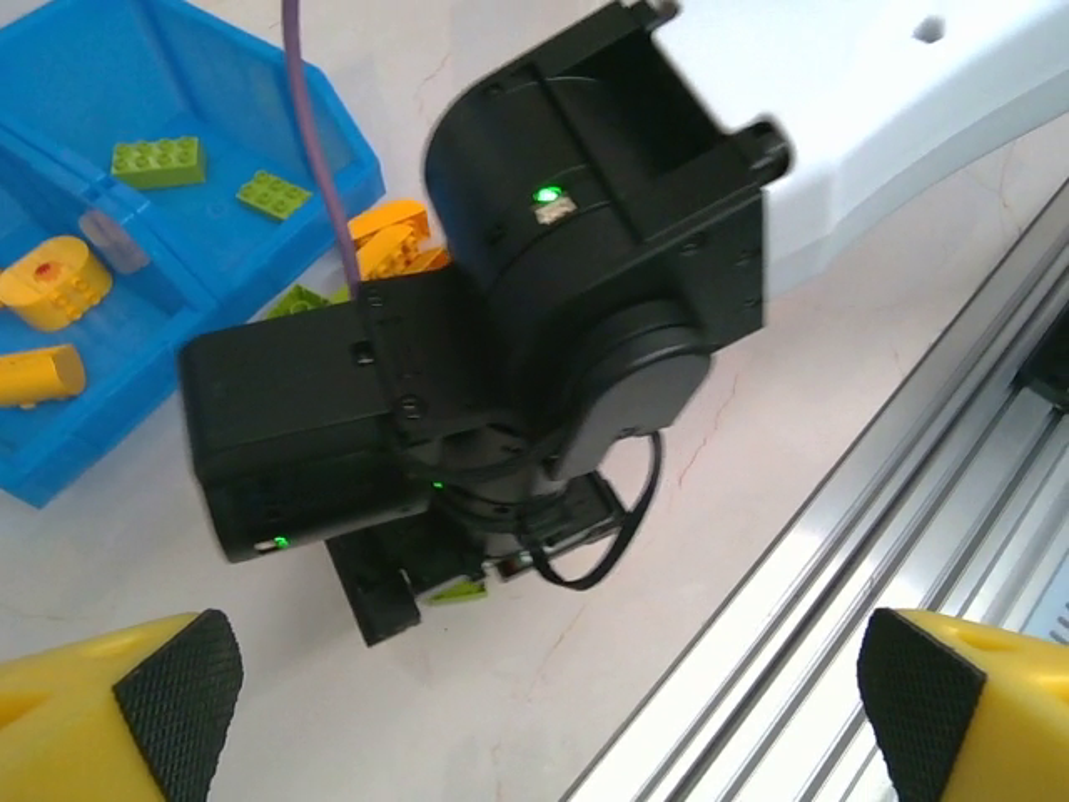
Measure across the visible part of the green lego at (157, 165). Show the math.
Real size ≈ 3.5 cm
Edges: (155, 143), (160, 188)
Size in pixels = sqrt((160 - 155)^2 + (188 - 143)^2) = 45 px
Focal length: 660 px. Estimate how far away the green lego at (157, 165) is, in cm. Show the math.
Depth = focal length * real size / size in pixels = 660 * 3.5 / 45 = 51.3 cm
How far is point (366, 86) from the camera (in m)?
0.58
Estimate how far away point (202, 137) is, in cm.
54.6
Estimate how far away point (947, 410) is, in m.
0.45
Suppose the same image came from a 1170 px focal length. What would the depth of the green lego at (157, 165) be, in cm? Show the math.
Depth = focal length * real size / size in pixels = 1170 * 3.5 / 45 = 91.0 cm
